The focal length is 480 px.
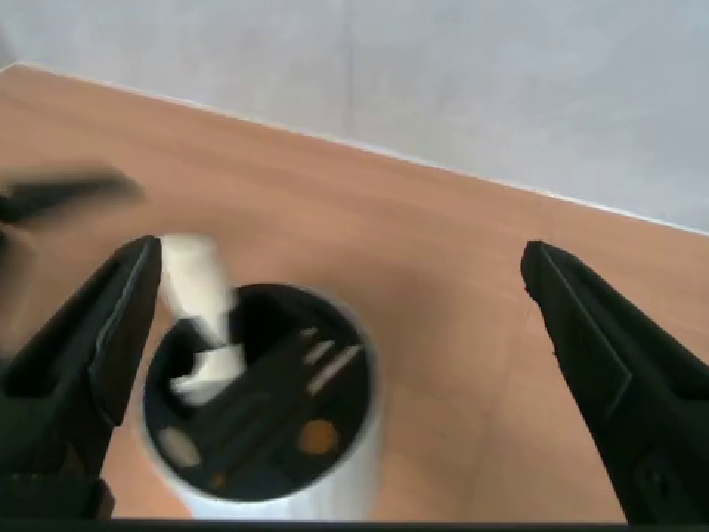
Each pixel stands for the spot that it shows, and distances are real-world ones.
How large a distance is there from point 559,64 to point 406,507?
52.1 centimetres

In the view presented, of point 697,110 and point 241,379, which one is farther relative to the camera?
point 697,110

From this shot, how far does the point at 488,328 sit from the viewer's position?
566mm

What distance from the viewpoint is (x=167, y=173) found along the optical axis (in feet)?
2.492

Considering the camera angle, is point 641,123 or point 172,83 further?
point 172,83

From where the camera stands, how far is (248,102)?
82.4cm

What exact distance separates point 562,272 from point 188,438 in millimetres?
225

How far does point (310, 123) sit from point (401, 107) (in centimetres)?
16.8

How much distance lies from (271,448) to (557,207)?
568 mm

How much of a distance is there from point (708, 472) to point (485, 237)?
0.604m

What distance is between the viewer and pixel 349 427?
0.272 metres

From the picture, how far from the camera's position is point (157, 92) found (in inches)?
35.37

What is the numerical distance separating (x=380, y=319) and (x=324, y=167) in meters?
0.301

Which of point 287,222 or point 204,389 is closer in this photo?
point 204,389

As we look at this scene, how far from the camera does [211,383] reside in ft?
0.925

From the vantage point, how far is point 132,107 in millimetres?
885

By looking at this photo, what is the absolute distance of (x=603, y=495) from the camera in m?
0.449

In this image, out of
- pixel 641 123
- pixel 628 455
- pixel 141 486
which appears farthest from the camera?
pixel 641 123

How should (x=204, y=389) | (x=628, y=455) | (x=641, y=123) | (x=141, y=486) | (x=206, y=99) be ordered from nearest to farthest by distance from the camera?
(x=628, y=455) < (x=204, y=389) < (x=141, y=486) < (x=641, y=123) < (x=206, y=99)

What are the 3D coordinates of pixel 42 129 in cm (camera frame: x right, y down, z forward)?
(-59.0, -25.9, 85.3)

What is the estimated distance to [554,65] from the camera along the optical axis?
1.957 feet

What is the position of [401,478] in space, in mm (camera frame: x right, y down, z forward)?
(42, 198, 455)

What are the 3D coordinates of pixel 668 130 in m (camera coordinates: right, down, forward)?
(0.370, -0.161, 0.603)
